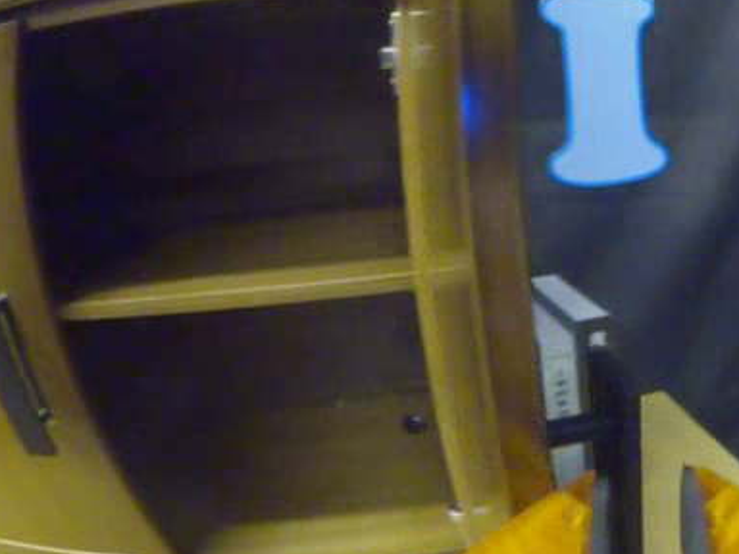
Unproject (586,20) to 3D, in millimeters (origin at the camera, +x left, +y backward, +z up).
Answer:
(-268, -723, 393)

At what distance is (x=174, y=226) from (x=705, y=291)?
0.780 meters

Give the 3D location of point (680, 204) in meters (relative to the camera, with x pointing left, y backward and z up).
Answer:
(-0.441, -0.794, 0.116)

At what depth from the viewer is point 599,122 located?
76.8 centimetres

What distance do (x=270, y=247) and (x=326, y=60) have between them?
0.283m

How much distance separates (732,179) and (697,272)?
0.171m

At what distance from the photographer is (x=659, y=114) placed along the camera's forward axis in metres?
0.762

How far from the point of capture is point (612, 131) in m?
0.769

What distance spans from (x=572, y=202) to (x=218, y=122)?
0.496 m

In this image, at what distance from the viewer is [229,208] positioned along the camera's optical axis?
774mm

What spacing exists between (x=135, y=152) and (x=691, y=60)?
0.777m

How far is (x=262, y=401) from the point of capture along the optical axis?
854mm

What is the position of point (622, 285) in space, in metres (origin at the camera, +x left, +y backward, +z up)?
(-0.367, -0.845, -0.018)

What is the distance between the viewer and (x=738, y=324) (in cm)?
86.5

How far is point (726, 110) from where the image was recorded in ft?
2.406

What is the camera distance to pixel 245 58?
718 mm

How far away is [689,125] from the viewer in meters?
0.759
